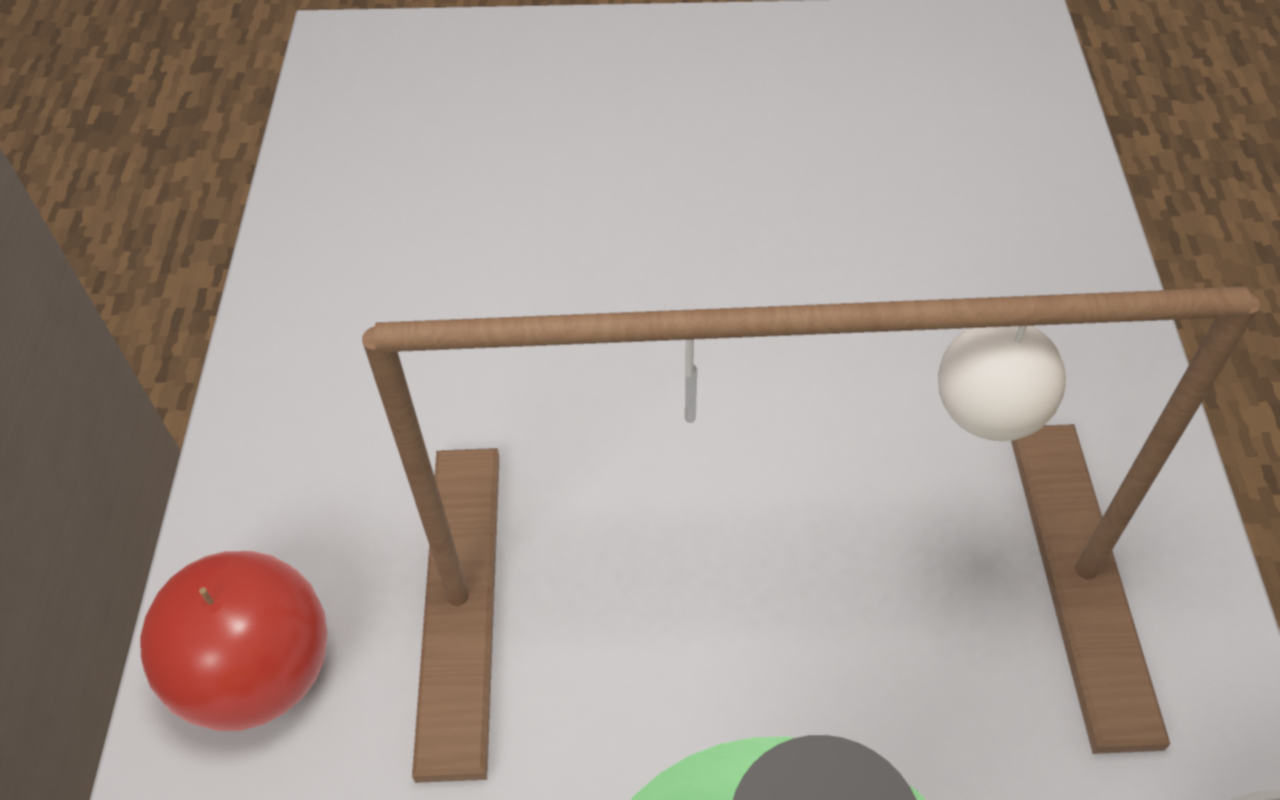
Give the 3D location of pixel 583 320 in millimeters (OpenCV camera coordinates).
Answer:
(-18, -25, 388)

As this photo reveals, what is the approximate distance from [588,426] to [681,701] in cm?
15.1

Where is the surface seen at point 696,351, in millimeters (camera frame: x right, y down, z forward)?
(30, -25, 635)

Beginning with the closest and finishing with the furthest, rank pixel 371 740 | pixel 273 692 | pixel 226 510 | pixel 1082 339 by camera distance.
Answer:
pixel 273 692
pixel 371 740
pixel 226 510
pixel 1082 339

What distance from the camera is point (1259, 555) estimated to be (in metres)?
1.286

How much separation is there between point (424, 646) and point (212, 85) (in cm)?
146.7

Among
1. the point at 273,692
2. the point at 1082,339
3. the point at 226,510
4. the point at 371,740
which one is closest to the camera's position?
the point at 273,692

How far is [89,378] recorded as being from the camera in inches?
41.87

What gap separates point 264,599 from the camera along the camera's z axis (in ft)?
1.587

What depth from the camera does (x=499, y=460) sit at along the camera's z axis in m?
0.594

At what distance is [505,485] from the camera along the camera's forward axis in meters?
0.588

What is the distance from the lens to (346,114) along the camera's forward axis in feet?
2.459

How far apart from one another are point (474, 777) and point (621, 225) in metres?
0.323

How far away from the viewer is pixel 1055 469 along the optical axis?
57.3 centimetres

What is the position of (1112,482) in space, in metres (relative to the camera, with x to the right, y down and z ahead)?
(0.227, 0.040, 0.582)

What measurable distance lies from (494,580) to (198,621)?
0.436ft

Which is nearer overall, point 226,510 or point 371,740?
point 371,740

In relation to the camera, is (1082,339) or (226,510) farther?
(1082,339)

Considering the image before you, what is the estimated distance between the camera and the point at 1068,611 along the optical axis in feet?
1.740

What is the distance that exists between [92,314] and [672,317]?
2.771ft

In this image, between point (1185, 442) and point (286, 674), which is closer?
point (286, 674)

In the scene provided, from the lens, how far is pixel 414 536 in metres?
0.573

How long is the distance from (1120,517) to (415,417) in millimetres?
287
